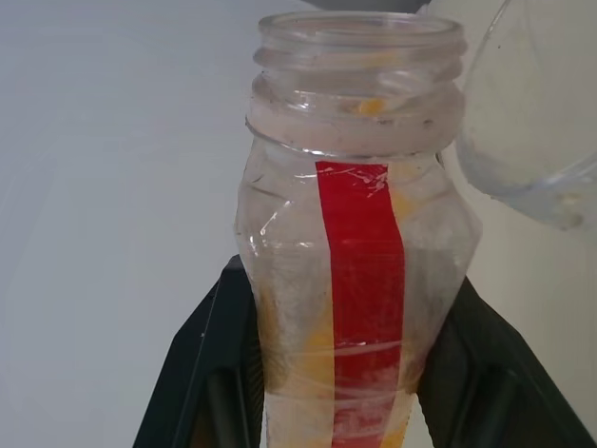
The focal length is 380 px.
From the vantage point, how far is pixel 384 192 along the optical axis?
6.3cm

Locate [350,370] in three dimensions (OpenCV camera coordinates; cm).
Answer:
(0.9, 2.6, 6.7)

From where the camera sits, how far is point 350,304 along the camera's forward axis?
6.0 cm

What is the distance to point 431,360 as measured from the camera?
72mm

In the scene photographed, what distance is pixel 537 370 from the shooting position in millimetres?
62

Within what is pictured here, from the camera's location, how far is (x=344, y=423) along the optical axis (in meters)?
0.07

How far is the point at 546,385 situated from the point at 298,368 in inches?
1.68

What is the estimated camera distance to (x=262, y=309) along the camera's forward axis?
0.07 m

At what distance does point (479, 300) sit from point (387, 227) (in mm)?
25

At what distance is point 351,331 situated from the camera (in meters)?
0.06

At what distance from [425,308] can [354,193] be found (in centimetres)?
2.3

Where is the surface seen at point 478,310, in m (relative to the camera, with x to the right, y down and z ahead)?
(0.032, 0.015, 0.066)

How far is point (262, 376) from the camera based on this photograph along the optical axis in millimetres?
74

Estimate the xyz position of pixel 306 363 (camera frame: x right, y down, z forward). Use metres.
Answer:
(0.001, 0.026, 0.069)

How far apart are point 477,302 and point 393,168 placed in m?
0.03

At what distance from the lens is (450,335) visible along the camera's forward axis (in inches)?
2.56
